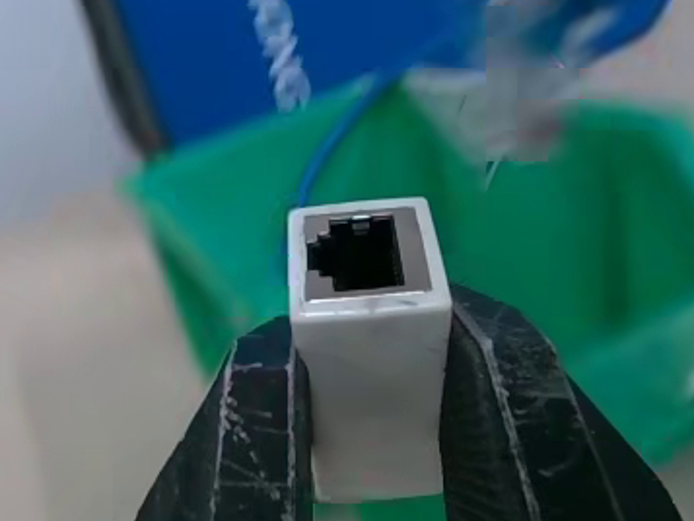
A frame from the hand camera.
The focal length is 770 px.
The segment joining the spot at pixel column 220, row 432 and the white coupler at pixel column 366, row 329 has a length of 22mm.
The vector from the bin at pixel column 689, row 286 to the spot at pixel column 393, row 411 has a length of 124mm.
Checking the white coupler at pixel column 366, row 329 against the bin at pixel column 689, row 286, the farther from the camera turns out to be the bin.
